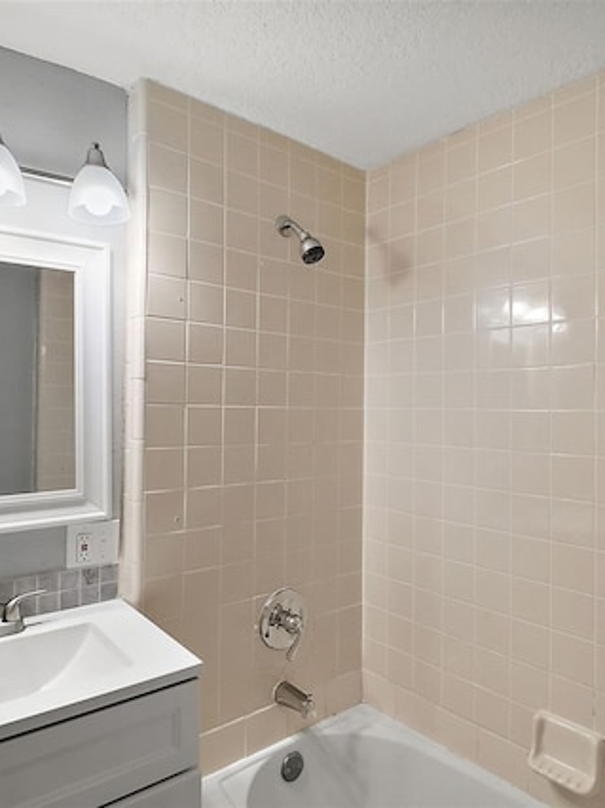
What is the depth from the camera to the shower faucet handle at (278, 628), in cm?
181.5
